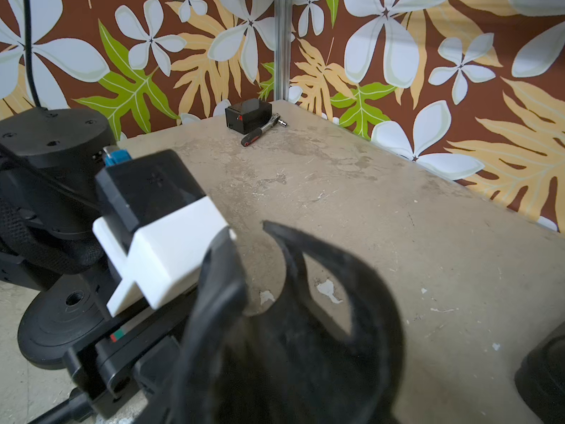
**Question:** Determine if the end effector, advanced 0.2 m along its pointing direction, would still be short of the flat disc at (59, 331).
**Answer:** No

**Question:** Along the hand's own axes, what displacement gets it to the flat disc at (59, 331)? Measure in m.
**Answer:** Left by 0.205 m, down by 0.120 m and forward by 0.099 m

